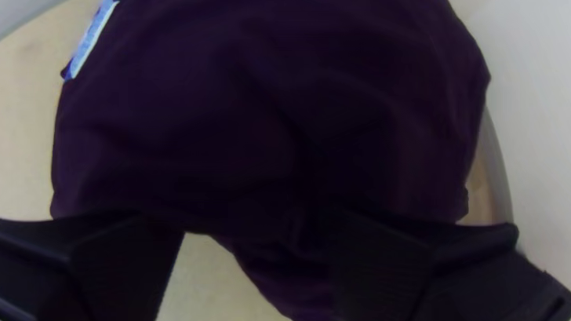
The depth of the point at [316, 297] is 13.2 centimeters.
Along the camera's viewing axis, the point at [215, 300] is 17.3 centimeters out.
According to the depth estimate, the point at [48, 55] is 15.7 centimeters from the camera.
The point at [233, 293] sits 17.6 centimeters from the camera.
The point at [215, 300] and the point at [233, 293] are 1.5 centimeters apart.
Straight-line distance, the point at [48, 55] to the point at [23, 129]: 7.2 centimeters.
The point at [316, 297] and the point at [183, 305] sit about 10.2 centimeters from each other.
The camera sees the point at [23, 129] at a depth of 14.8 centimeters.
